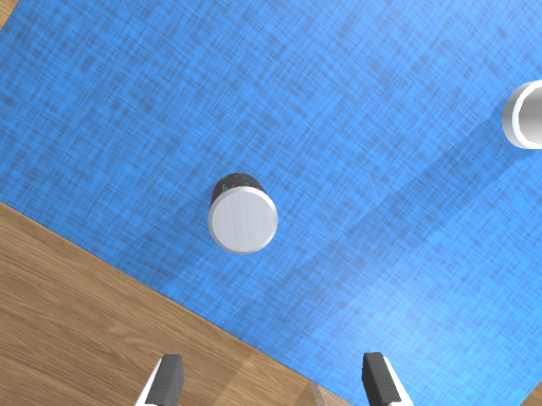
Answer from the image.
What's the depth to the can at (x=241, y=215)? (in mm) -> 318 millimeters.
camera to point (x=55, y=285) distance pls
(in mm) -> 1282 millimeters.
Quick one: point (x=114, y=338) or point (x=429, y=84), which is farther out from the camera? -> Point (x=114, y=338).
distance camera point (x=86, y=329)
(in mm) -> 1331 millimeters.
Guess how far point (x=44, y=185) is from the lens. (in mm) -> 405 millimeters.
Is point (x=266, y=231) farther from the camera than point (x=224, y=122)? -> No.
